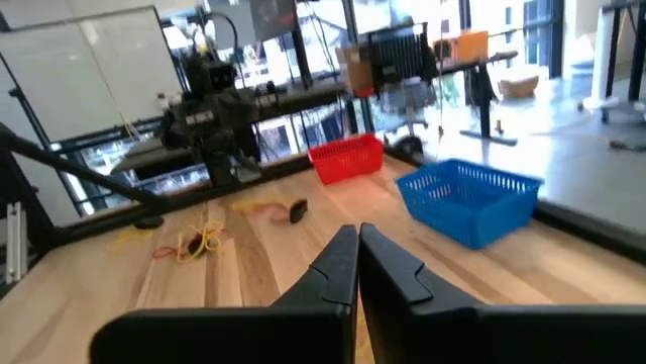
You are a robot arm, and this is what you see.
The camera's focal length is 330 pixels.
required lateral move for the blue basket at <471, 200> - right
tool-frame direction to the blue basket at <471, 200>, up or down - down
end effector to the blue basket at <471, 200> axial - 33.6 centimeters
